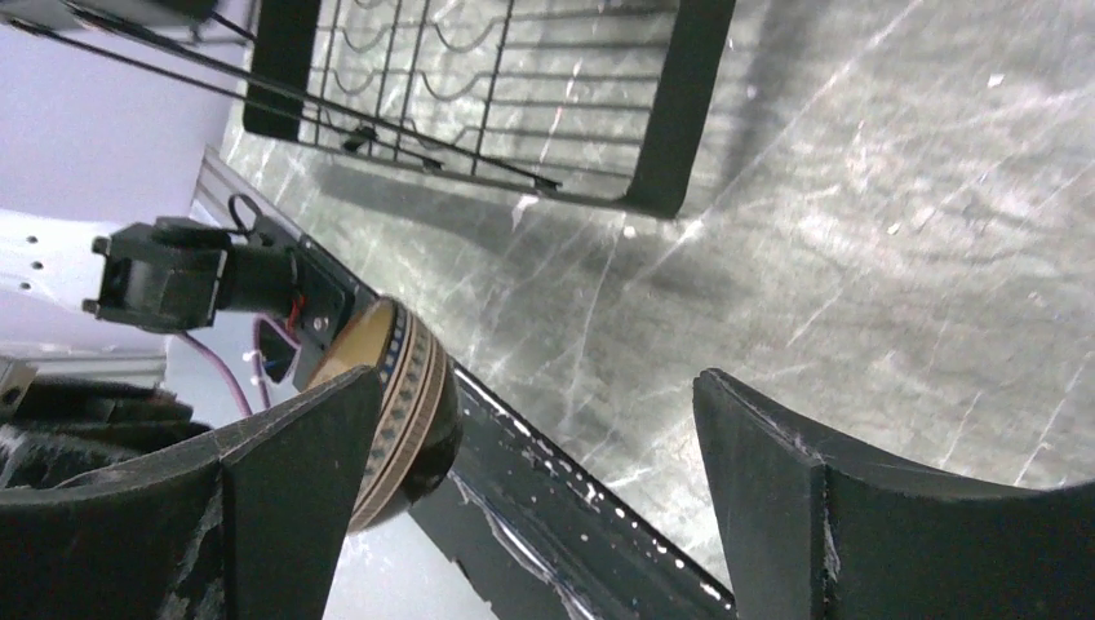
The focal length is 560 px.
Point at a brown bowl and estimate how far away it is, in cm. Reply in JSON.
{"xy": [385, 341], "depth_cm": 23.7}
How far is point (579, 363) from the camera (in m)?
0.34
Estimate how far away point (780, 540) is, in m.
0.09
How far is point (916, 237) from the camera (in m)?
0.23
